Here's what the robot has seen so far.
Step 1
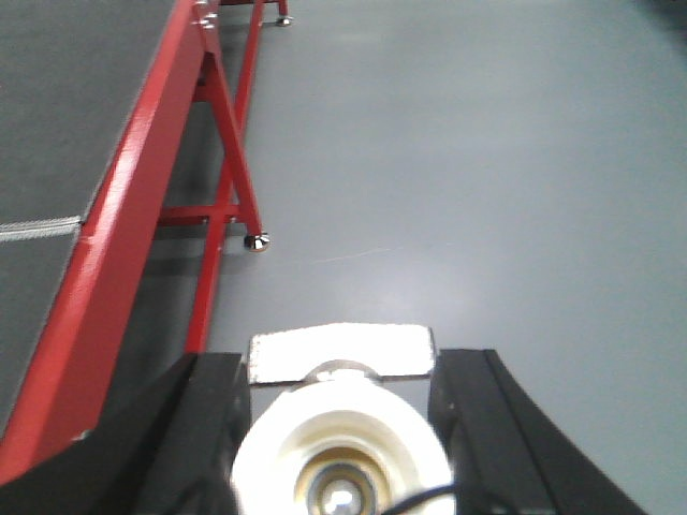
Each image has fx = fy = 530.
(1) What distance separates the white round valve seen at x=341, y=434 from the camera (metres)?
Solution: 0.18
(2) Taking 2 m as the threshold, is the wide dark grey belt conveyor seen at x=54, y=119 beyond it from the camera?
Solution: no
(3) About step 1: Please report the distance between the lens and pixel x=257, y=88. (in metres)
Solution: 2.01
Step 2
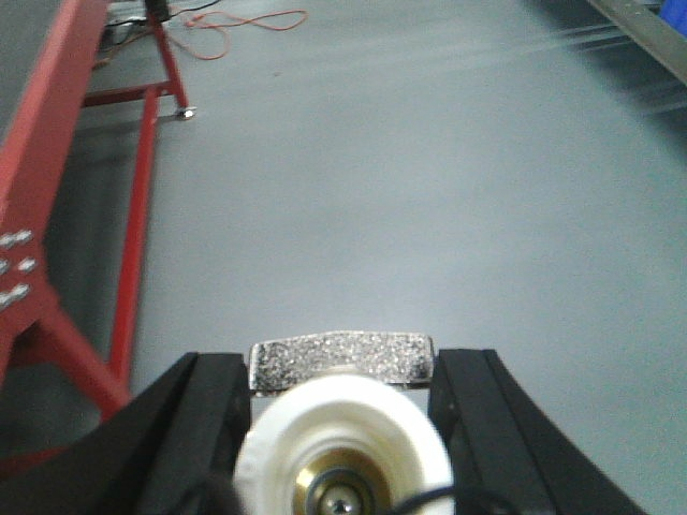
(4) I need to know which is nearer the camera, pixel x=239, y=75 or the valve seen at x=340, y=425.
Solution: valve seen at x=340, y=425
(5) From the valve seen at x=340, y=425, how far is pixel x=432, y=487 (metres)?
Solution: 0.07
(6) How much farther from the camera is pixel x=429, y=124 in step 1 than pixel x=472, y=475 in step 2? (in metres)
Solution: 1.71
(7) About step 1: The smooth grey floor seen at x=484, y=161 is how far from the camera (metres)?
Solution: 1.68
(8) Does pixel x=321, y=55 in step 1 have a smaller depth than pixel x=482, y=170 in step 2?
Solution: no
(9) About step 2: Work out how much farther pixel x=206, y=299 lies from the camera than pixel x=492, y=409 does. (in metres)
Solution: 1.32
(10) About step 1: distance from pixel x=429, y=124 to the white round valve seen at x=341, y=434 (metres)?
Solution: 1.73
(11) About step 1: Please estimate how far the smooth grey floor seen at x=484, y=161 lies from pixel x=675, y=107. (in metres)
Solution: 0.71
